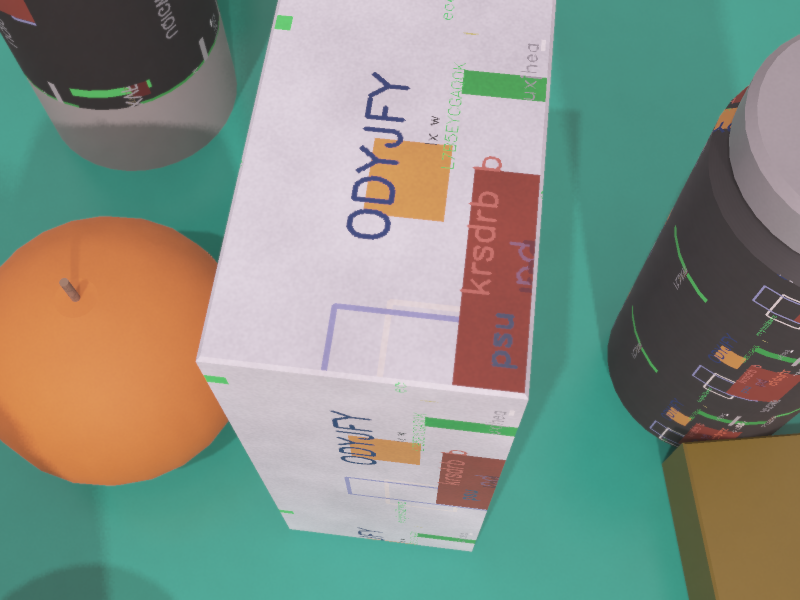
(1) Compute the depth of pixel x=276, y=501 in camera coordinates.
Solution: Close to 273 mm.
(2) Distance, pixel x=609, y=165 to the box at x=385, y=262?
Solution: approx 215 mm
(3) how far away is pixel x=234, y=411 from the camera in this shot
Solution: About 196 mm from the camera.
